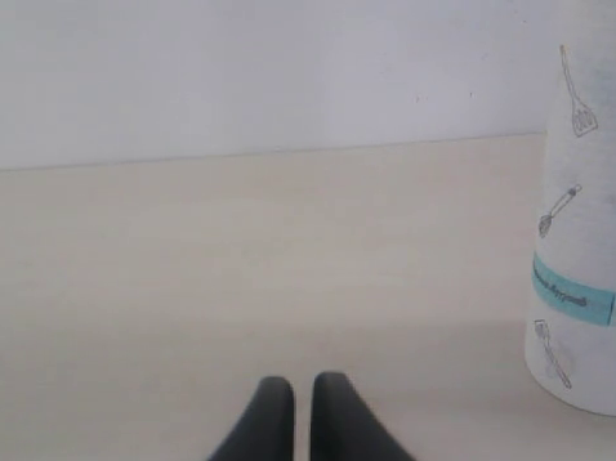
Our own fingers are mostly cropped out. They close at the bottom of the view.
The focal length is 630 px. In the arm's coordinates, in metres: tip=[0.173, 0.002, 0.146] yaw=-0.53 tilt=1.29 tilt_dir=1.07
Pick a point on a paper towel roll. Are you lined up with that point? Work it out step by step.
Paper towel roll: at (612, 258)
Spot straight below the gripper: below the picture
Gap right in the picture ≈ 0.135 m
Gap up in the picture ≈ 0.165 m
Picture right, in the arm's axes = (cos(yaw), sin(yaw)) = (cos(-0.53), sin(-0.53)) = (0.863, -0.506)
Picture up, in the arm's axes = (-sin(yaw), cos(yaw)) = (0.506, 0.863)
Move = gap right × picture right + gap up × picture up = 0.135 × (0.863, -0.506) + 0.165 × (0.506, 0.863) = (0.200, 0.074) m
New position = tip + move = (0.173, 0.002) + (0.200, 0.074) = (0.373, 0.076) m
Length of the move = √(0.200² + 0.074²) = 0.213 m
Lined up (within 0.02 m)? 0.213 ≥ 0.02, so no
